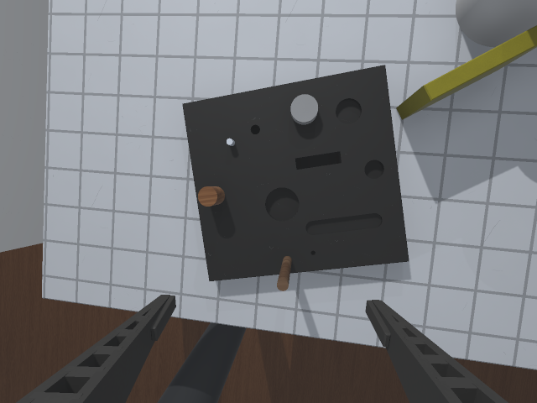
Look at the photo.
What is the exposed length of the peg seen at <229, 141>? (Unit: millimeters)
8 mm
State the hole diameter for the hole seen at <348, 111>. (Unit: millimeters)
22 mm
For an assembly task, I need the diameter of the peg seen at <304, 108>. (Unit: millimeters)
23 mm
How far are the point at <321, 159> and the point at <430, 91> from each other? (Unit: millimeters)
97 mm
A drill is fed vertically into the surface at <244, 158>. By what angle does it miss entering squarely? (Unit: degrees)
0°
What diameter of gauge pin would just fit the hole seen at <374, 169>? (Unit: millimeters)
17 mm
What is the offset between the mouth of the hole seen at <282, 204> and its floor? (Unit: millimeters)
7 mm
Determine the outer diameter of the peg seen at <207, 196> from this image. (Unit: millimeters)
17 mm
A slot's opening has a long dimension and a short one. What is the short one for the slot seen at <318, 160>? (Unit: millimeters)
10 mm
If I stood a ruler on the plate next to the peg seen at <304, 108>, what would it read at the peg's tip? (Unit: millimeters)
10 mm
